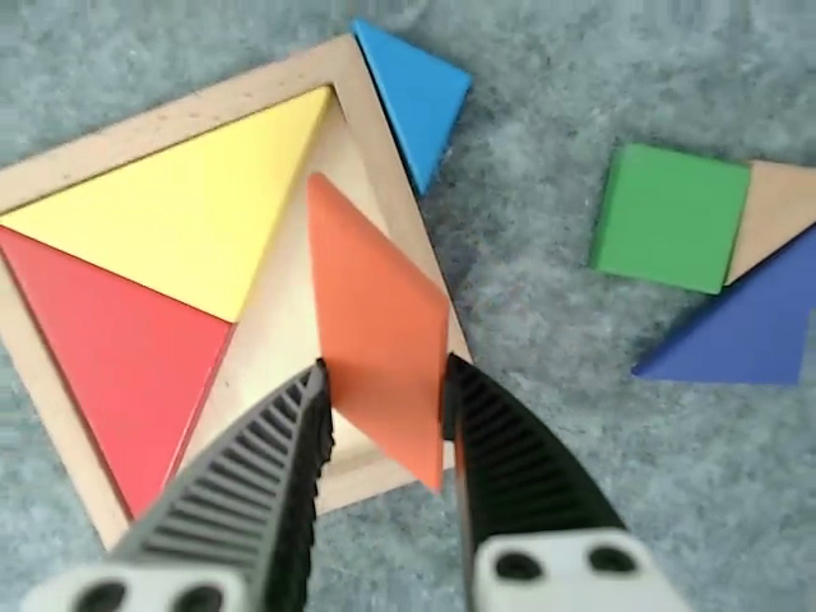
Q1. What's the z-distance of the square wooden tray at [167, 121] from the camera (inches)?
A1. About 6.0 inches.

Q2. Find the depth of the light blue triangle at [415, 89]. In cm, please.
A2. About 15.0 centimetres.

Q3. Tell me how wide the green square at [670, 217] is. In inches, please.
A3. About 1.4 inches.

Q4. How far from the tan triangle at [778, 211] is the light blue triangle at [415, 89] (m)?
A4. About 0.101 metres.

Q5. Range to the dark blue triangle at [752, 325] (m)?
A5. About 0.156 metres.

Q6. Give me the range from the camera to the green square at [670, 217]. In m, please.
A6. About 0.150 metres.

